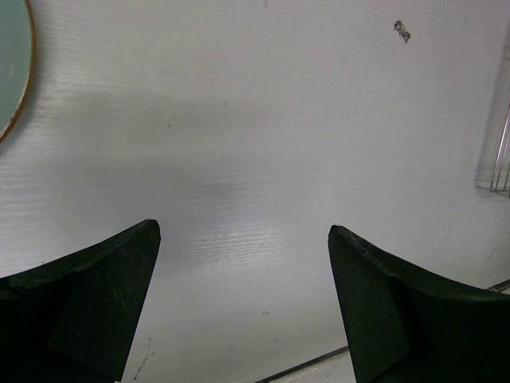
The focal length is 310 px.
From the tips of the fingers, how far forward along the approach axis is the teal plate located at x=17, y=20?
about 0.103 m
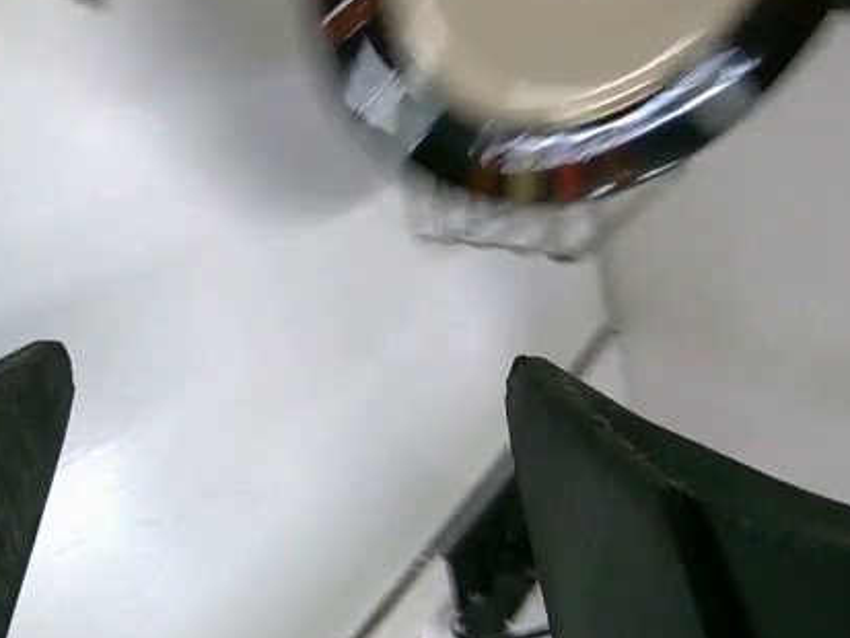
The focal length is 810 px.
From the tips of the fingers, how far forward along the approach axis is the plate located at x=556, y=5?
about 0.190 m
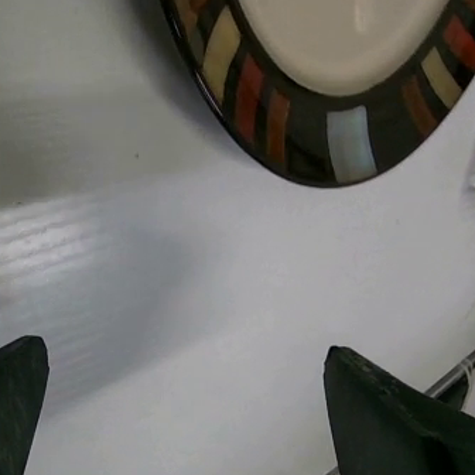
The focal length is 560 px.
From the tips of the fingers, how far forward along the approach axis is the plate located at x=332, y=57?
about 0.114 m
